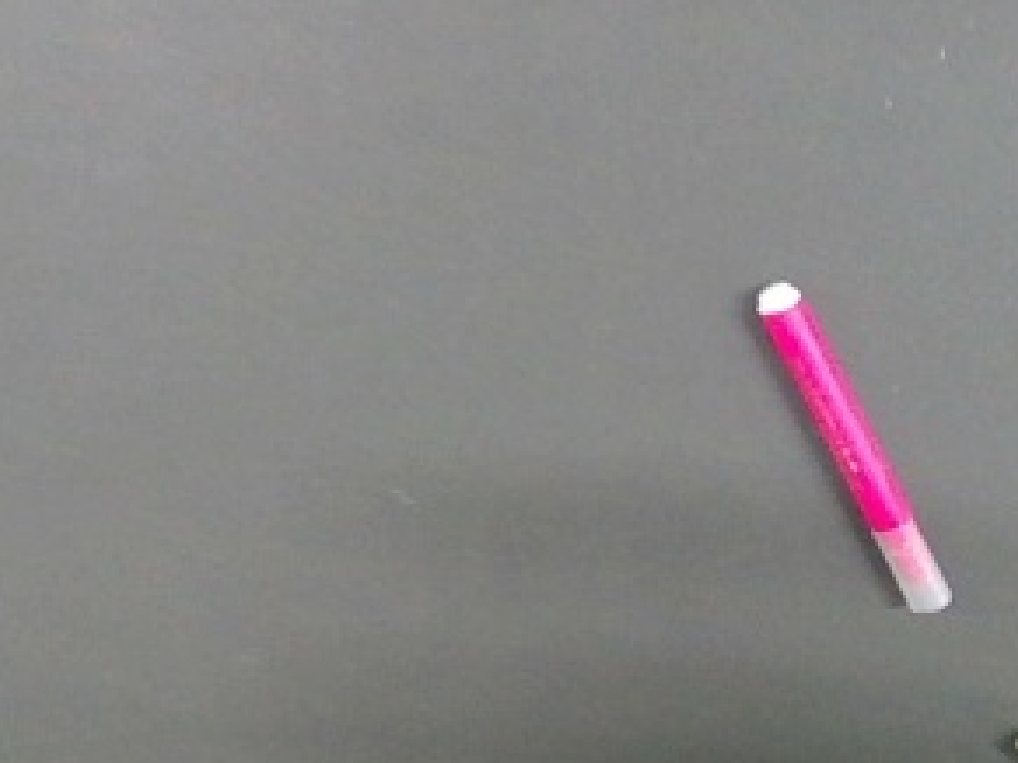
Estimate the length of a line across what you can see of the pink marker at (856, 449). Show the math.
True size ≈ 13.6 cm
Endpoints: (771, 285), (939, 608)
Size in the image = √((939 - 771)² + (608 - 285)²) = 364 px
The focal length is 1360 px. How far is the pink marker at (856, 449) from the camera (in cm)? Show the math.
Depth = focal length · true size / size in the image = 1360 · 13.6 / 364 = 50.8 cm
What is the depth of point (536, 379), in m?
0.477
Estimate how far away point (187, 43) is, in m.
0.455
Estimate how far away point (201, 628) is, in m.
0.489
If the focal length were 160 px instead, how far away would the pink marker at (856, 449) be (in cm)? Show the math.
Depth = focal length · true size / size in the image = 160 · 13.6 / 364 = 6.0 cm
